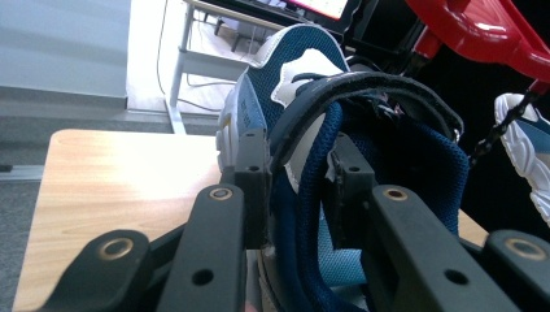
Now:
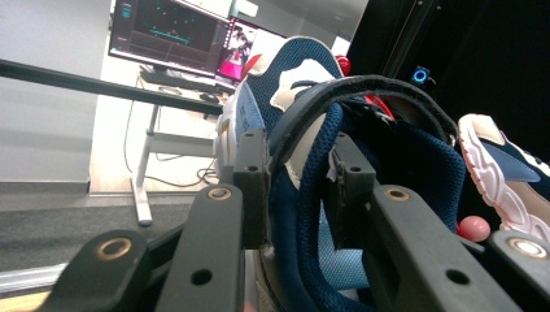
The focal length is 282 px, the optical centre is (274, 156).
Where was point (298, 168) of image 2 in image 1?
moved
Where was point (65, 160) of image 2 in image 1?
[104, 73]
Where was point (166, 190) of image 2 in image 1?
[198, 112]
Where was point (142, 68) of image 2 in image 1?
out of view
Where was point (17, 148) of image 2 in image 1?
[59, 57]
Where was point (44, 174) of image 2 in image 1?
[86, 87]
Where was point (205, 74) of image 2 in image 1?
out of view
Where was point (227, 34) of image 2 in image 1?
out of view
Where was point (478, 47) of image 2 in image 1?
out of view
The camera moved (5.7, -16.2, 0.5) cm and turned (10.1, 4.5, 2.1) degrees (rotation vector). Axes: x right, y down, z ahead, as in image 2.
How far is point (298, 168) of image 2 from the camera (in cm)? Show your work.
Match in image 1: it moved, so can't triangulate
Estimated depth ≈ 9.9 cm
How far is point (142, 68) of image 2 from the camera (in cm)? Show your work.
Match in image 1: out of view, so can't triangulate
Estimated depth ≈ 145.6 cm
